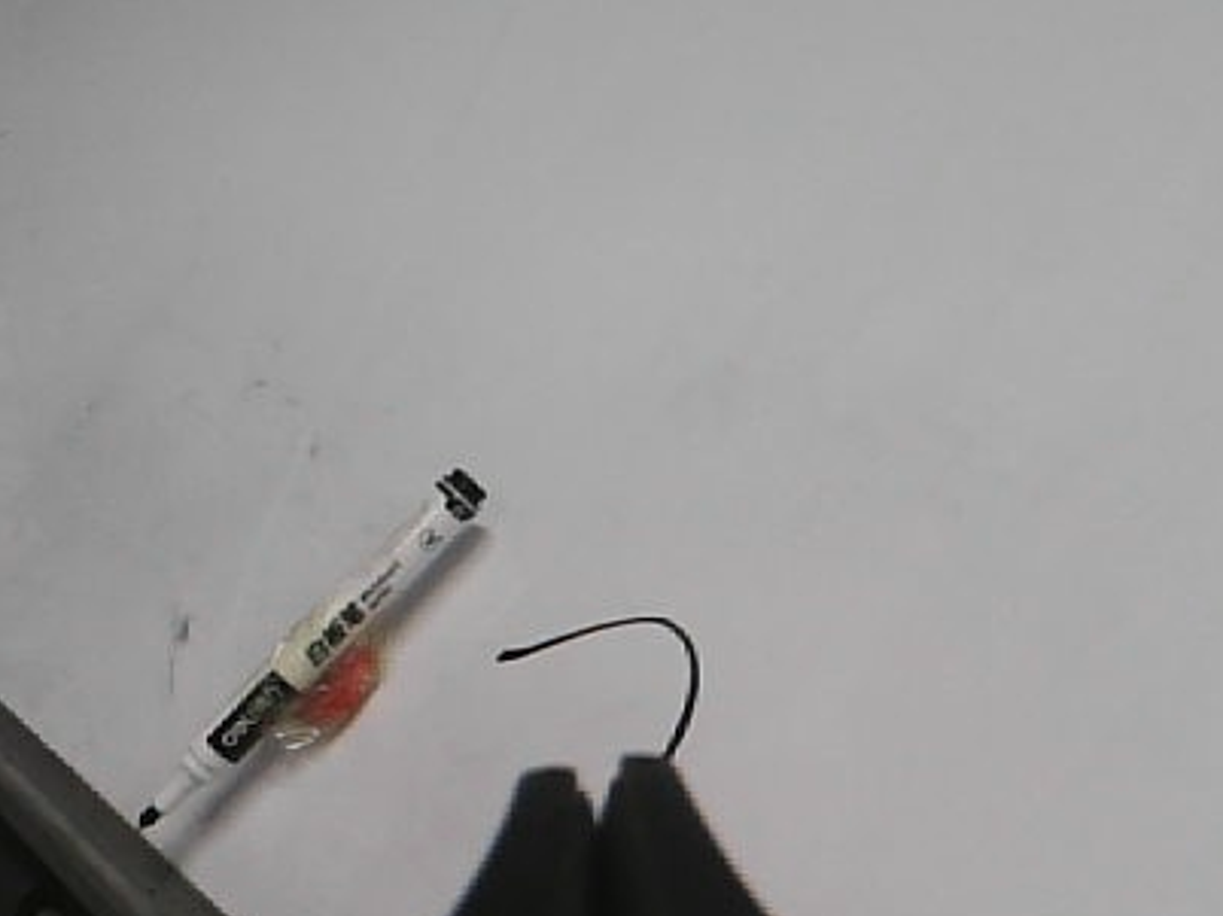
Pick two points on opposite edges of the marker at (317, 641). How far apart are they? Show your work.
True size ≈ 13.7 cm
Edges: (142, 822), (473, 482)
Apparent size = √((473 − 142)² + (822 − 482)²) = 475 px
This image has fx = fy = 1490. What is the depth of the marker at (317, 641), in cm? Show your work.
Depth = focal length × true size / apparent size = 1490 × 13.7 / 475 = 43.0 cm
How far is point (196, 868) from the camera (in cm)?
43.9
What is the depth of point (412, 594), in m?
0.454
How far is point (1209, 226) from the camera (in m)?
0.379
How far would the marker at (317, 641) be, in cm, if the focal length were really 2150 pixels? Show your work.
Depth = focal length × true size / apparent size = 2150 × 13.7 / 475 = 62.0 cm
